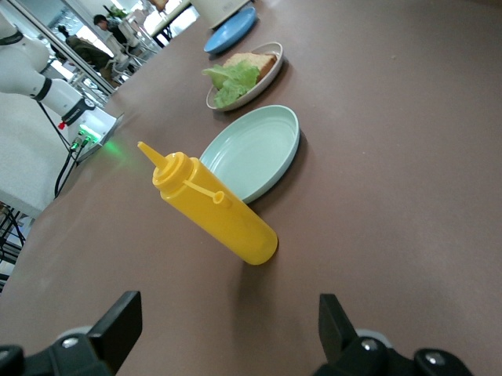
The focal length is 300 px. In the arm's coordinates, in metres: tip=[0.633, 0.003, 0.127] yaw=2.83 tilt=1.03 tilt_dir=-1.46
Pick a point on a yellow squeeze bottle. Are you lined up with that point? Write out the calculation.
Yellow squeeze bottle: at (185, 183)
Spot straight below the gripper: (331, 356)
Offset right in the image ≈ -0.048 m
Offset up in the image ≈ 0.113 m
Image right, in the arm's axes = (cos(yaw), sin(yaw)) = (cos(2.83), sin(2.83)) = (-0.952, 0.307)
Image up, in the arm's axes = (-sin(yaw), cos(yaw)) = (-0.307, -0.952)
Move = offset right × image right + offset up × image up = -0.048 × (-0.952, 0.307) + 0.113 × (-0.307, -0.952) = (0.011, -0.122) m
New position = tip + move = (0.633, 0.003) + (0.011, -0.122) = (0.644, -0.119) m
Length of the move = √(0.011² + (-0.122)²) = 0.122 m
Lined up (within 0.02 m)? 0.122 ≥ 0.02, so no
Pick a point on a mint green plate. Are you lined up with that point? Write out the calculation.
Mint green plate: at (249, 156)
Spot straight below the gripper: (331, 356)
Offset right in the image ≈ -0.072 m
Offset up in the image ≈ 0.297 m
Image right, in the arm's axes = (cos(yaw), sin(yaw)) = (cos(2.83), sin(2.83)) = (-0.952, 0.307)
Image up, in the arm's axes = (-sin(yaw), cos(yaw)) = (-0.307, -0.952)
Move = offset right × image right + offset up × image up = -0.072 × (-0.952, 0.307) + 0.297 × (-0.307, -0.952) = (-0.023, -0.305) m
New position = tip + move = (0.633, 0.003) + (-0.023, -0.305) = (0.610, -0.302) m
Length of the move = √((-0.023)² + (-0.305)²) = 0.306 m
Lined up (within 0.02 m)? 0.306 ≥ 0.02, so no
